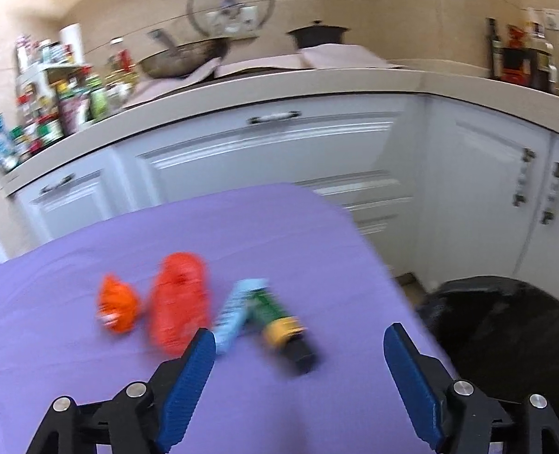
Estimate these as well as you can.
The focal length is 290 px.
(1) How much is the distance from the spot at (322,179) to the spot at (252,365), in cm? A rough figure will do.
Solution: Roughly 61 centimetres.
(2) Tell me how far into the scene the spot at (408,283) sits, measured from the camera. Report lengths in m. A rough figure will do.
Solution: Roughly 0.99 metres.
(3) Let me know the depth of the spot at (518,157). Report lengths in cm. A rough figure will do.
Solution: Roughly 39 centimetres.
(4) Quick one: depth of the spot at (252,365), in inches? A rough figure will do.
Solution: Roughly 7 inches.
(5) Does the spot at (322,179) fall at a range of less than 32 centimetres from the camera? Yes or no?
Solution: No.
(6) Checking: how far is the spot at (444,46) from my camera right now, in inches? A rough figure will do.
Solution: Roughly 24 inches.
